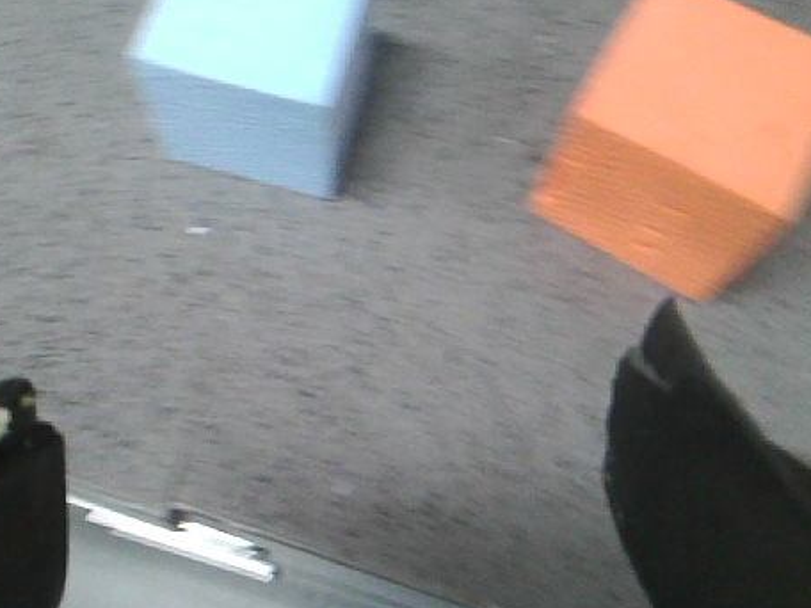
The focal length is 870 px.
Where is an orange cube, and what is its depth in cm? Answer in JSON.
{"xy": [685, 162], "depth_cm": 23.3}
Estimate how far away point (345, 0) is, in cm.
26.1
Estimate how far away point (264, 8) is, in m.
0.259
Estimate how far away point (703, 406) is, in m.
0.097
